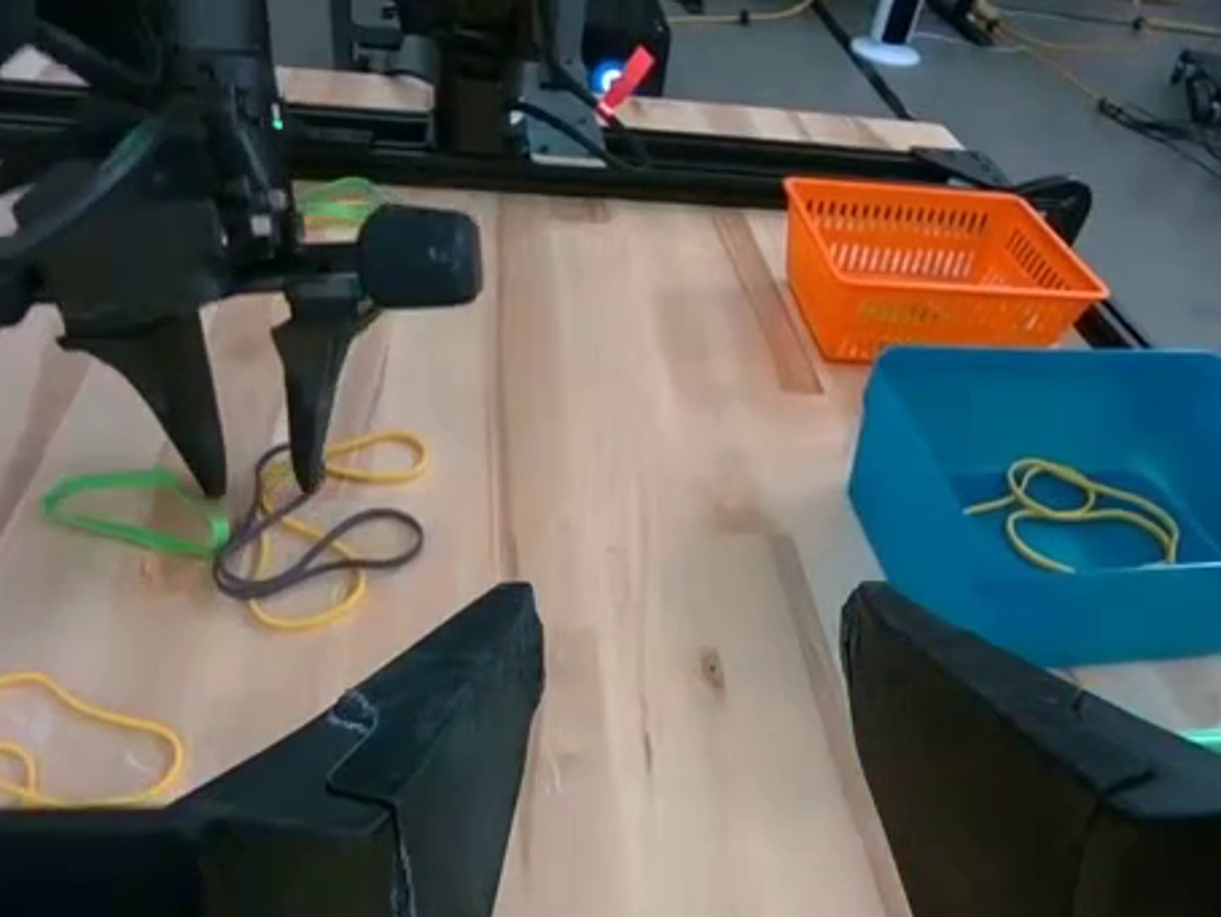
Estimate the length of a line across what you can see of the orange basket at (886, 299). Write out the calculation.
Physical span ≈ 15.8 cm
Edge pixels: (789, 270), (1087, 270)
Span in pixels = 1087 − 789 = 298 px
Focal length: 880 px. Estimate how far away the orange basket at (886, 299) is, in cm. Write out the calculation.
Depth = focal length × physical span / span in pixels = 880 × 15.8 / 298 = 46.7 cm
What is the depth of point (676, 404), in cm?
42.7
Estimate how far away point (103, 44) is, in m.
0.255
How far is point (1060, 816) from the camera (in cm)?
6.4
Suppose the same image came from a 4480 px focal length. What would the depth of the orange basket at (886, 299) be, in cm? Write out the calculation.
Depth = focal length × physical span / span in pixels = 4480 × 15.8 / 298 = 237.5 cm
